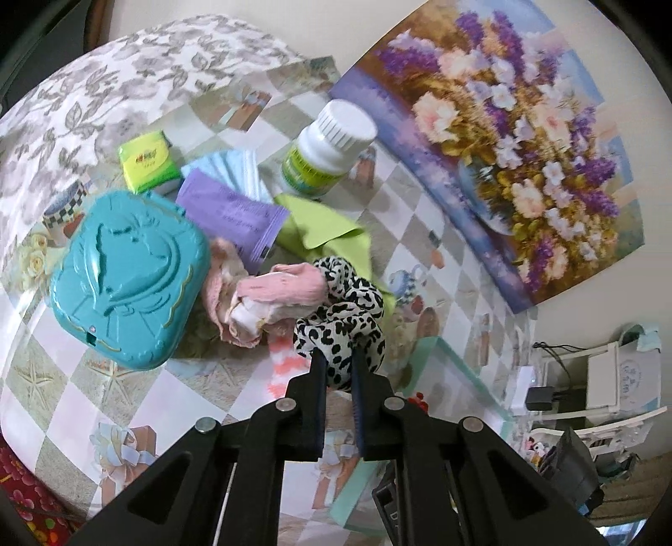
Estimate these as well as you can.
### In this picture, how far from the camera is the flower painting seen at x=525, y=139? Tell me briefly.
Estimated at 26.5 cm.

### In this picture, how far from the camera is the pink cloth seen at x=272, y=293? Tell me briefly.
Estimated at 13.4 cm.

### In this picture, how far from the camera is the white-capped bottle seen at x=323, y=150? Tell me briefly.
Estimated at 19.3 cm.

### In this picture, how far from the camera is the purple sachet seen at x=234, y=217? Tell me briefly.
Estimated at 17.6 cm.

